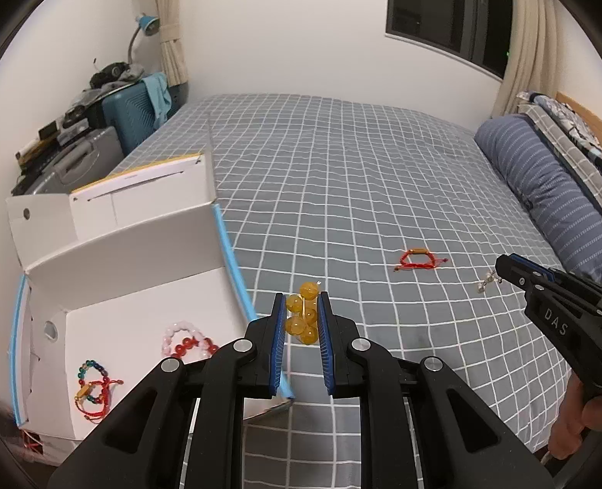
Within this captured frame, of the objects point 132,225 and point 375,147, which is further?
point 375,147

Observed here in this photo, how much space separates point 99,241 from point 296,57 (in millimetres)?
1071

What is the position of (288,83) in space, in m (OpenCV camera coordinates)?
(-0.060, -0.756, 0.922)

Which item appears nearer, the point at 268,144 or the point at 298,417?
the point at 298,417

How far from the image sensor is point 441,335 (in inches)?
10.76

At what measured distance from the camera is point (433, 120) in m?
0.89

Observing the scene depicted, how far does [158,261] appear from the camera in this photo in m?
0.28

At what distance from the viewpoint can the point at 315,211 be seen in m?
0.45

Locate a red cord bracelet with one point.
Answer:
[417, 258]

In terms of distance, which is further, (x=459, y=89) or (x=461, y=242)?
(x=459, y=89)

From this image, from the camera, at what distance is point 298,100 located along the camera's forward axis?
0.91m

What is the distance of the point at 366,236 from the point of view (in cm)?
41.1

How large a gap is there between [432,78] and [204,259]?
1220 mm

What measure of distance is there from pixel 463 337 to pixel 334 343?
0.31m

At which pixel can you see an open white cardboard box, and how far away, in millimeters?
[156,270], 284 millimeters

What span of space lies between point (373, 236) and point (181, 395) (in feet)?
1.31

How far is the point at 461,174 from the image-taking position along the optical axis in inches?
26.11

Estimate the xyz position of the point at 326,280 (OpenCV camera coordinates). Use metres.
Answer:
(0.036, 0.051, 0.336)

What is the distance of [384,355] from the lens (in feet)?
0.22
